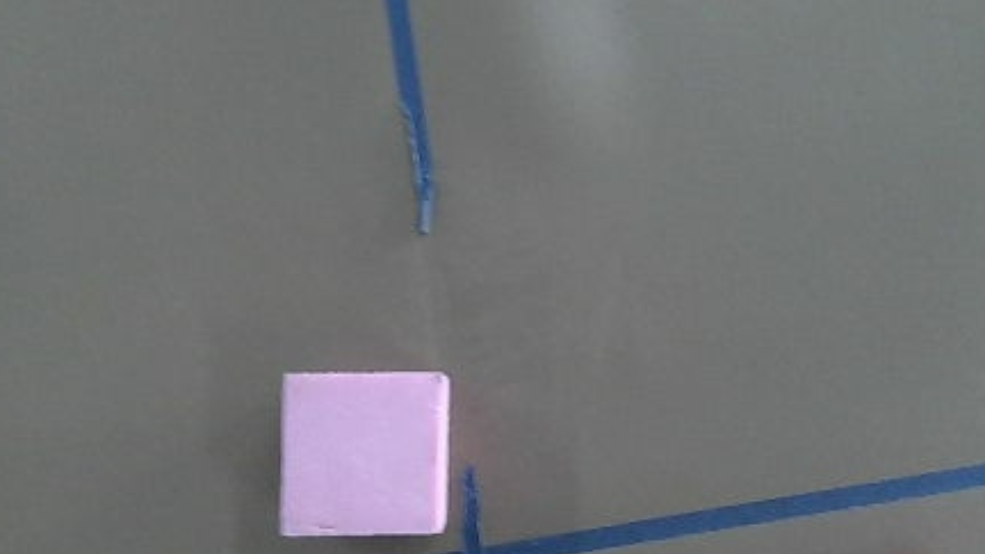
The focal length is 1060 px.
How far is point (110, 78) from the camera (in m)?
0.42
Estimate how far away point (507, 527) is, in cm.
42.6
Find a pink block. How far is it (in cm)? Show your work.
Pixel: (365, 436)
Edges: (281, 453), (448, 453)
Size in the image = 448 − 281 = 167 px
True size ≈ 5.8 cm
Distance from the camera = focal length × true size / size in the image = 1060 × 5.8 / 167 = 36.8 cm
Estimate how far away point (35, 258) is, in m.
0.42
